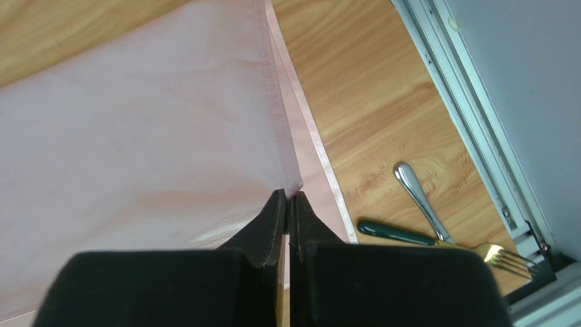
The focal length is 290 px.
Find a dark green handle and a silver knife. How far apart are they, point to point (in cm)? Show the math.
Dark green handle: pixel (372, 228), depth ≈ 29.4 cm
Silver knife: pixel (404, 173), depth ≈ 29.0 cm
Gap across the image ≈ 6.4 cm
Depth gap = 29.4 - 29.0 = 0.4 cm
Straight-line distance = sqrt(gap across the image^2 + depth gap^2) = sqrt(6.4^2 + 0.4^2) = 6.4 cm
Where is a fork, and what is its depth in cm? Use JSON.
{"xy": [499, 258], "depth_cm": 30.8}
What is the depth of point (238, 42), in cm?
25.4
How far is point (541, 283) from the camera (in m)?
0.335
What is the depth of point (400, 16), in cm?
26.3
